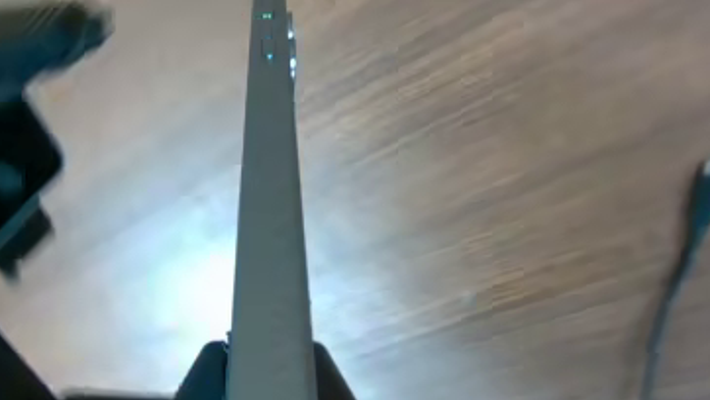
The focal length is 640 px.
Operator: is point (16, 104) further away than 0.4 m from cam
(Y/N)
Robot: N
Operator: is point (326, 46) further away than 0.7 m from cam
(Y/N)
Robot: N
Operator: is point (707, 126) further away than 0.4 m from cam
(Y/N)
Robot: N
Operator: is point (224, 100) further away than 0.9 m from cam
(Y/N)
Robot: N
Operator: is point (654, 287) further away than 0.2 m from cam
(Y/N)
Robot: Y
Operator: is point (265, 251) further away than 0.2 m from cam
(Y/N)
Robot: N
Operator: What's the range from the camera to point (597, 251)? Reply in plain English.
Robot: Close to 0.353 m.
